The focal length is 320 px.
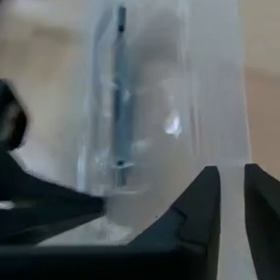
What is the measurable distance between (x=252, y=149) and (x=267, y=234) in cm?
8.7

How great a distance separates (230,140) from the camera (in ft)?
0.556

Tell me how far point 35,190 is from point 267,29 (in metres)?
0.165

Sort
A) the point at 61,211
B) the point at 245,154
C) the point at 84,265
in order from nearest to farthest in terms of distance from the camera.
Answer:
the point at 84,265
the point at 245,154
the point at 61,211

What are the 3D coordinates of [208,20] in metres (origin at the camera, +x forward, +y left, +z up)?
(0.188, -0.042, 0.073)

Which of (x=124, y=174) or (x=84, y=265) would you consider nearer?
(x=84, y=265)

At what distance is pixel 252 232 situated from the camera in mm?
90

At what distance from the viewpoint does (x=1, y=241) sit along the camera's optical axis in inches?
7.67

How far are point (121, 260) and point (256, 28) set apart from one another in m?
0.157

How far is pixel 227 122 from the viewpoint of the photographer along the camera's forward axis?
172 millimetres

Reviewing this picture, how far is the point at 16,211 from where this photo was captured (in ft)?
0.656

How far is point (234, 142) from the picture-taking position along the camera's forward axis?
167 millimetres

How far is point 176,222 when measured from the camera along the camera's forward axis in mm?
66

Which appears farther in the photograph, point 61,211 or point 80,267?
point 61,211

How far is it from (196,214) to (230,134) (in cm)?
11.0

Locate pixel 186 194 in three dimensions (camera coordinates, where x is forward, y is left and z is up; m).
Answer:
(0.080, -0.012, -0.014)

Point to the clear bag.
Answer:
(215, 89)

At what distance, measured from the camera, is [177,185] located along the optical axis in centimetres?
20.1
